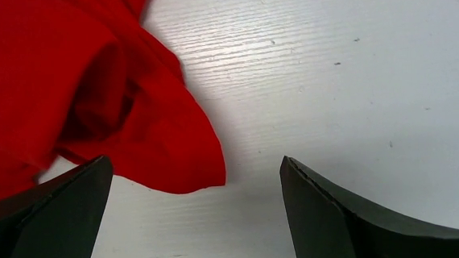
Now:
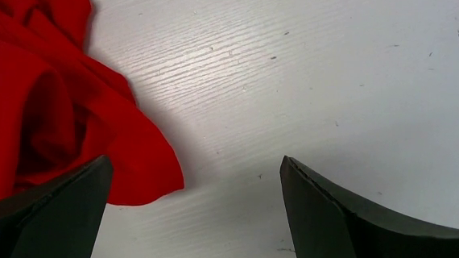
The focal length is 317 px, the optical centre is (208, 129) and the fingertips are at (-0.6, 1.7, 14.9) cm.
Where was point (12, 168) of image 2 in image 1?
[57, 134]
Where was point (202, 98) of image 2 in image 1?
[254, 93]
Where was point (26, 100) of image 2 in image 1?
[86, 69]
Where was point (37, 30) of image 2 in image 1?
out of view
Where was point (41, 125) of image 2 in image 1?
[89, 94]
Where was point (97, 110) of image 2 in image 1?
[147, 88]
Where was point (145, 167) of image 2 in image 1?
[187, 155]
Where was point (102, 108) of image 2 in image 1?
[153, 86]
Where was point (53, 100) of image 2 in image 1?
[109, 72]
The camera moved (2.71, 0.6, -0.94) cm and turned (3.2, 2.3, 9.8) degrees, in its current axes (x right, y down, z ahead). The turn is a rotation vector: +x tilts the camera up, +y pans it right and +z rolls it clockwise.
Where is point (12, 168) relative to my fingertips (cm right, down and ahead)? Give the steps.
In image 1: (57, 134)
Lens distortion: small
Corrected for the turn = (57, 134) rotated by (-3.2, -2.3, -9.8) degrees = (45, 179)
Parallax in x = 45 − 12 = 33 px
Pixels from centre = 45 − 208 = -163 px
Depth = (focal length × move right − pixels from centre × move ahead) / parallax = (317 × 2.71 − (-163) × (-0.94)) / 33 = (859.07 − 153.22) / 33 = 705.85 / 33 = 21.4 cm
Right of the camera ≈ -13.5 cm
Down from the camera ≈ 2.6 cm
Offset = (right, down, depth) − fingertips = (-13.5, 2.6, 21.4) − (-0.6, 1.7, 14.9) = (-12.9, 0.9, 6.5) cm
Between the fingers? no
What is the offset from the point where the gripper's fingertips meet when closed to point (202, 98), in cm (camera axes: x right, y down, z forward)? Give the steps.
In image 1: (254, 93)
Lens distortion: small
Corrected for the turn = (254, 93) rotated by (-3.2, -2.3, -9.8) degrees = (236, 105)
Parallax in x = 236 − 202 = 34 px
Pixels from centre = 236 − 208 = 28 px
Depth = (focal length × move right − pixels from centre × move ahead) / parallax = (317 × 2.71 − 28 × (-0.94)) / 34 = (859.07 − (-26.32)) / 34 = 885.39 / 34 = 26.0 cm
Right of the camera = (x − centre x) × depth / focal length = (202 − 208) × 26.0 / 317 = -0.5 cm
Down from the camera = (y − centre y) × depth / focal length = (98 − 129) × 26.0 / 317 = -2.5 cm
Offset = (right, down, depth) − fingertips = (-0.5, -2.5, 26.0) − (-0.6, 1.7, 14.9) = (0.1, -4.2, 11.1) cm
Between the fingers? no
